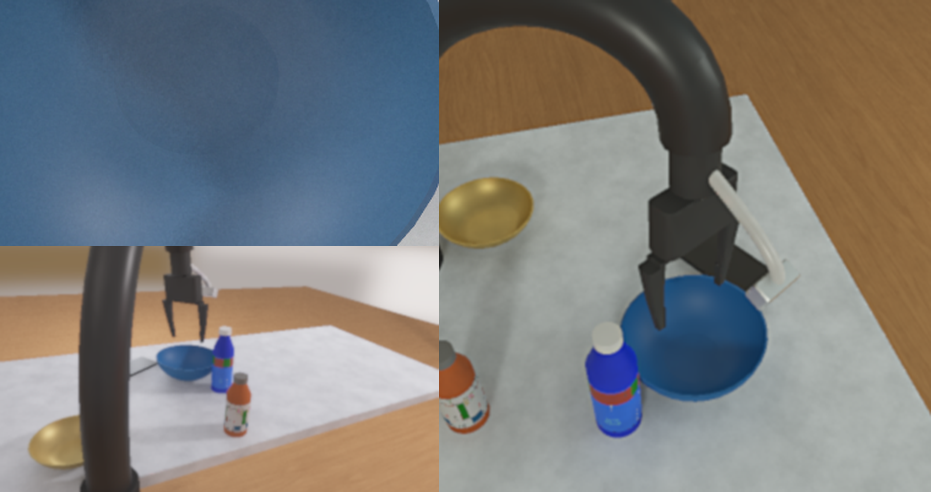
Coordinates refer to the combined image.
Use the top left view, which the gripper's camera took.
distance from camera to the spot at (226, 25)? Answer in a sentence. I'd estimate 212 millimetres.
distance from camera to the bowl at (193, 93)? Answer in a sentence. I'd estimate 226 millimetres.
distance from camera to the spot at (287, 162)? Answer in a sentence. I'd estimate 238 millimetres.
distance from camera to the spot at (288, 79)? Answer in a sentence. I'd estimate 225 millimetres.
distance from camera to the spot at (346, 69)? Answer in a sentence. I'd estimate 212 millimetres.
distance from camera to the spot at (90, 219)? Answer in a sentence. I'd estimate 227 millimetres.
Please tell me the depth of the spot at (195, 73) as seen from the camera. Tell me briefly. Depth: 221 millimetres.
